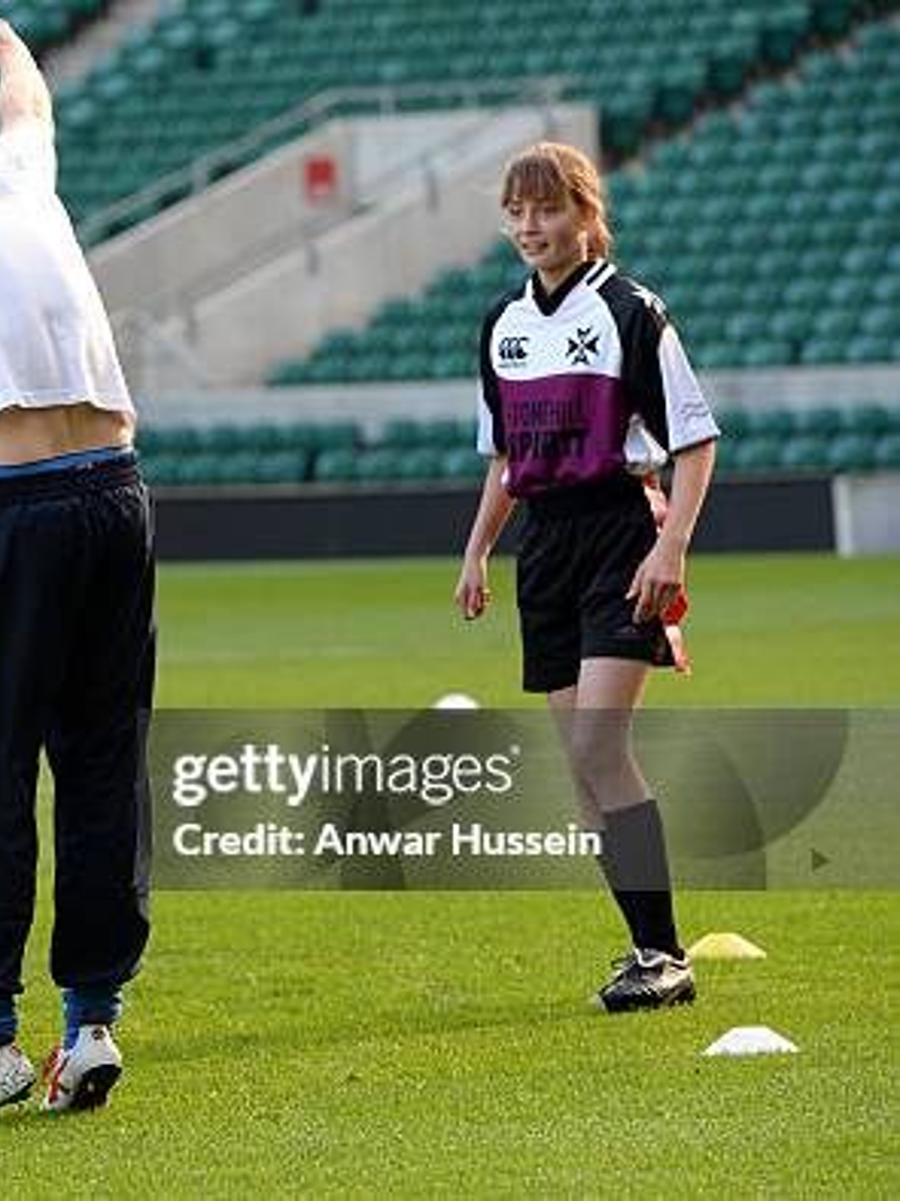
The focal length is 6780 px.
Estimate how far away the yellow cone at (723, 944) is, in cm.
1682.8
